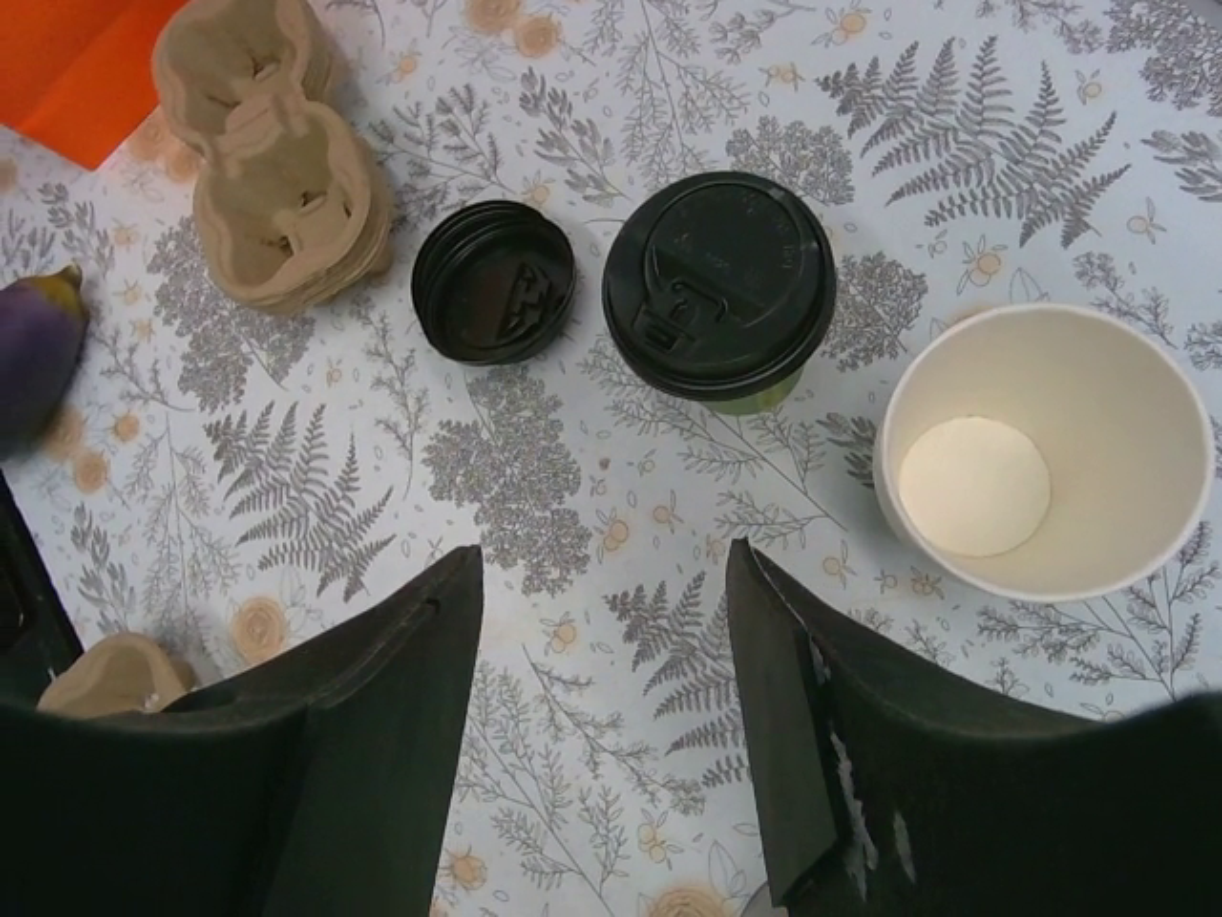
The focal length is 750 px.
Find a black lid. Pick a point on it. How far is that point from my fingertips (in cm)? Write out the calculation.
Where the fingertips would meet: pixel (604, 563), depth ≈ 14.9 cm
Black lid: pixel (718, 281), depth ≈ 27.9 cm
Forward = object depth - fingertip depth = 27.9 - 14.9 = 13.0 cm
Right of the fingertips ≈ 4.1 cm
Down from the fingertips ≈ -8.8 cm
Distance = sqrt(forward^2 + right^2 + down^2) = sqrt(13.0^2 + 4.1^2 + (-8.8)^2) = 16.2 cm
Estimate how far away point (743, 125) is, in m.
0.411
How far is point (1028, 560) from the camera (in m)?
0.282
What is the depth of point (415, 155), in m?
0.466
